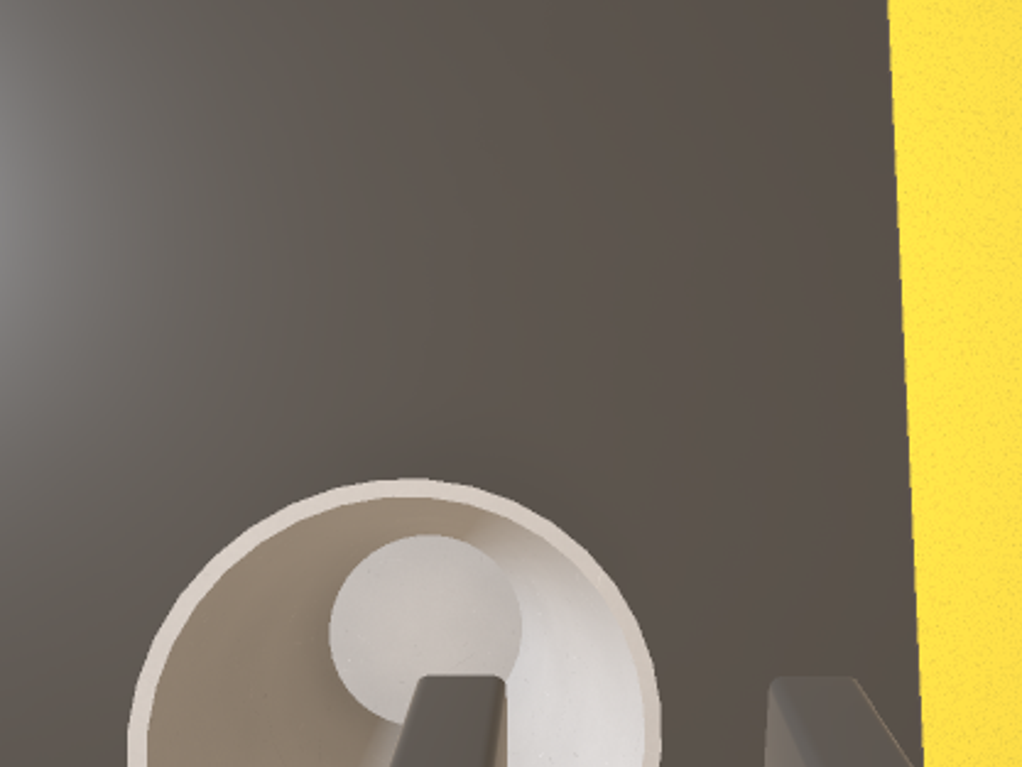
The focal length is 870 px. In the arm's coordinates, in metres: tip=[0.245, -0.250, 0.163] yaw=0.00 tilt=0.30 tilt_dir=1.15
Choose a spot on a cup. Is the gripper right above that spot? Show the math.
Cup: at (327, 697)
Spot straight below the gripper: (567, 637)
Offset right in the image ≈ -0.059 m
Offset up in the image ≈ -0.022 m
Image right, in the arm's axes = (cos(yaw), sin(yaw)) = (cos(0.00), sin(0.00)) = (1.000, 0.000)
Image up, in the arm's axes = (-sin(yaw), cos(yaw)) = (0.000, 1.000)
Move = offset right * image right + offset up * image up = -0.059 * (1.000, 0.000) + (-0.022) * (0.000, 1.000) = (-0.059, -0.022) m
Target = tip + move = (0.245, -0.250) + (-0.059, -0.022) = (0.186, -0.272) m
Distance to move = sqrt((-0.059)^2 + (-0.022)^2) = 0.063 m
Lined up (within 0.02 m)? 0.063 >= 0.02, so no
